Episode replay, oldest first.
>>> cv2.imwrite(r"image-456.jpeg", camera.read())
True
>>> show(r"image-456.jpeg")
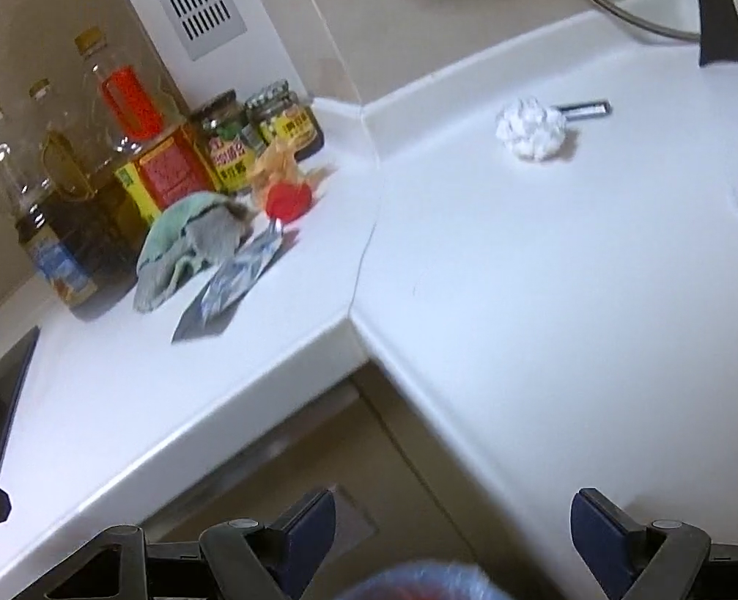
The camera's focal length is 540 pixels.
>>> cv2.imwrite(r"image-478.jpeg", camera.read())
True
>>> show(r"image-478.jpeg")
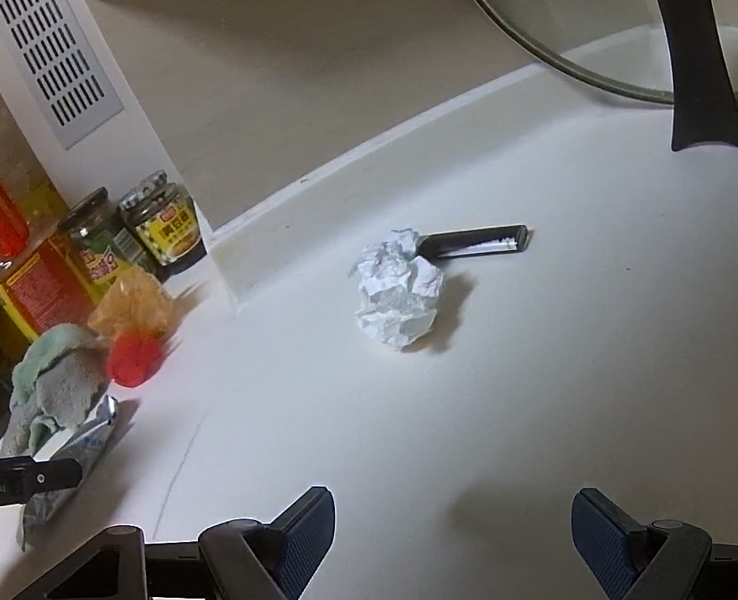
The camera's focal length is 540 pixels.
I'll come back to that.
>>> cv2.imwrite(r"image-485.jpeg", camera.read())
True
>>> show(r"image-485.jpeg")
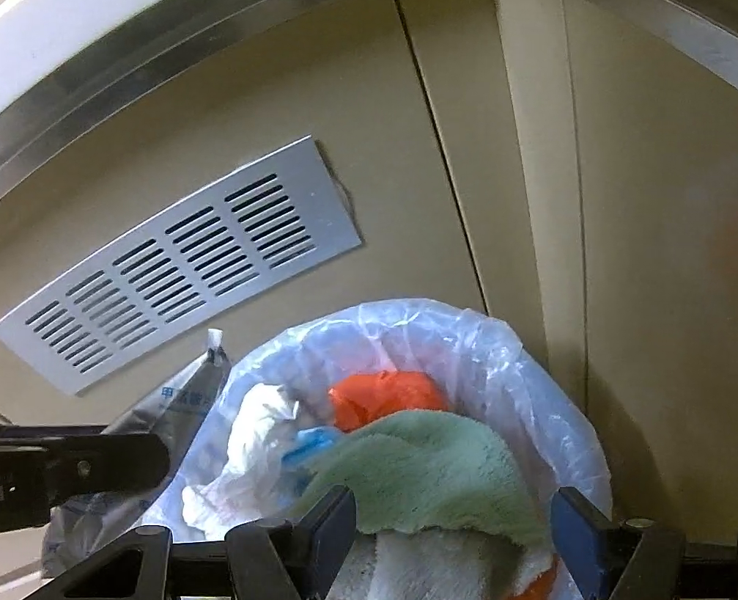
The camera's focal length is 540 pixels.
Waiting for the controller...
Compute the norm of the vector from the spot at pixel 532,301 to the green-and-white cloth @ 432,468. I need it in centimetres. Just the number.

20.1

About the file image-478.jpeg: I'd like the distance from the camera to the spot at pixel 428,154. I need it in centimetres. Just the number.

43.2

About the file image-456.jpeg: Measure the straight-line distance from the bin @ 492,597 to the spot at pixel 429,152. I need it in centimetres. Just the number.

39.8

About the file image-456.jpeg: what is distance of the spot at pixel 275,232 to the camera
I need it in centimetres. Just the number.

46.4

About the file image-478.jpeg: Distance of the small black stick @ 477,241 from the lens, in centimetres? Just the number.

33.0

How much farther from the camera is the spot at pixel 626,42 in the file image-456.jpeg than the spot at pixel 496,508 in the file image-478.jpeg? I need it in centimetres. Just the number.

37.6

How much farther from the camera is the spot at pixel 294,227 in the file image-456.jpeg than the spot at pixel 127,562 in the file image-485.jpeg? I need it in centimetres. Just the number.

42.4

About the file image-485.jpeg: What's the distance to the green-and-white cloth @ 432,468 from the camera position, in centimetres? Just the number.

22.8

